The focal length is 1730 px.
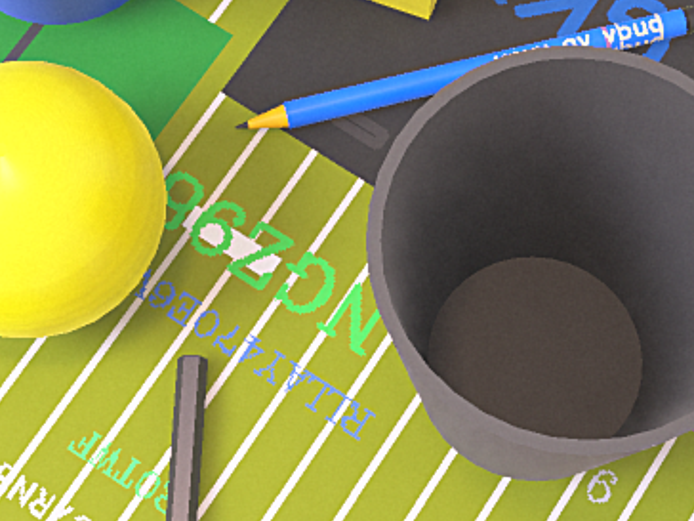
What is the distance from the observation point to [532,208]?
421mm

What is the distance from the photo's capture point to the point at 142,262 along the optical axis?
41.3 centimetres

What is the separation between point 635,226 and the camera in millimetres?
411

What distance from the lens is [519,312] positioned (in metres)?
0.442

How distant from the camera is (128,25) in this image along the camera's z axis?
0.471 metres

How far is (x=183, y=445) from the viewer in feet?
1.409
